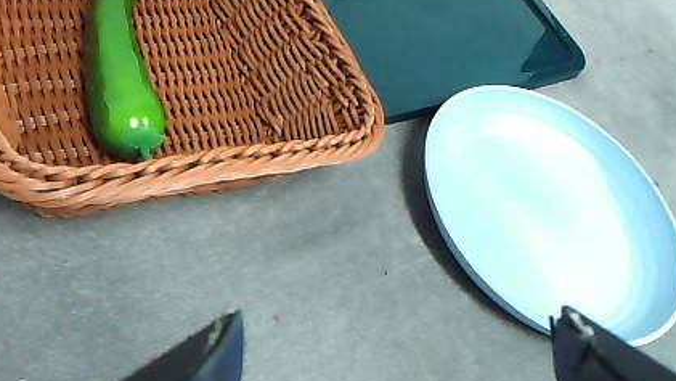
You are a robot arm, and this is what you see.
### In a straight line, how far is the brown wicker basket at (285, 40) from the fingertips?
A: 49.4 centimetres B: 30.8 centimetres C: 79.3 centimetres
B

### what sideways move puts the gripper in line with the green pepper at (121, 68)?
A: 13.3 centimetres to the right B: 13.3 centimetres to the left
B

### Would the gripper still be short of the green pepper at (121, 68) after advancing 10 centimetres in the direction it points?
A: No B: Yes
B

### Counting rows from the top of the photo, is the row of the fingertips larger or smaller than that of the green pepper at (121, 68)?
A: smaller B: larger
B

